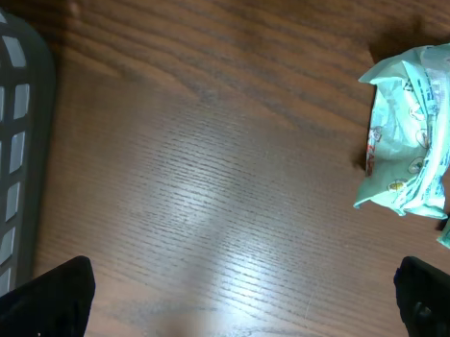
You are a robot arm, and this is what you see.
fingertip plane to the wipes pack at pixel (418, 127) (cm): 11
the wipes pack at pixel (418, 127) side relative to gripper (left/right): right
